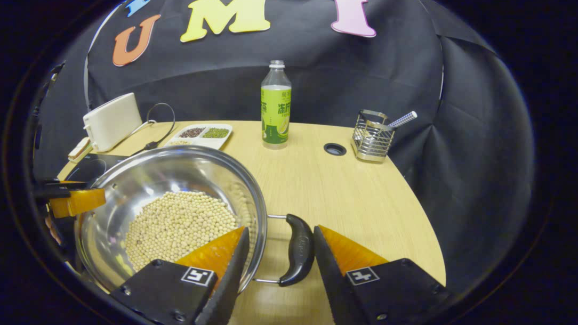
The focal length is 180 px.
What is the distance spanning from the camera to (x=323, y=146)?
414mm

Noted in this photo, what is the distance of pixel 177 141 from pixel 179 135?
0.043m

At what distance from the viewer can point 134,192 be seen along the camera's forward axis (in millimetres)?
191

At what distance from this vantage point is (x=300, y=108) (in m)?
0.609

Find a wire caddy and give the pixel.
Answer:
(374, 141)

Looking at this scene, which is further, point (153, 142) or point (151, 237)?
point (153, 142)

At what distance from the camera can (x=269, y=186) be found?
28.4cm

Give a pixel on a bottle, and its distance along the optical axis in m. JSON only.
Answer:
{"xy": [275, 106], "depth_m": 0.326}

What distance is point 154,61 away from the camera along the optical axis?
1.368ft

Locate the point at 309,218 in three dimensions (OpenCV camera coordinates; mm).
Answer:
(30, 91, 230)

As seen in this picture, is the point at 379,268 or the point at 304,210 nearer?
the point at 379,268

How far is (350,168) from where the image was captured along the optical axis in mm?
343

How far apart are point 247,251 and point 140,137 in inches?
22.20

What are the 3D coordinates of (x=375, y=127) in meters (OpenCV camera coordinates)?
(0.179, -0.083, 0.315)

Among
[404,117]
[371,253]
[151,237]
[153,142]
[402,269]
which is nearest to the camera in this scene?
[402,269]

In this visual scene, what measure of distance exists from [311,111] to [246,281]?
2.040ft

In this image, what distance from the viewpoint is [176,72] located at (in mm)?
474

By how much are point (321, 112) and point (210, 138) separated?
0.424 metres

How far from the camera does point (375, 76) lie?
1.694ft
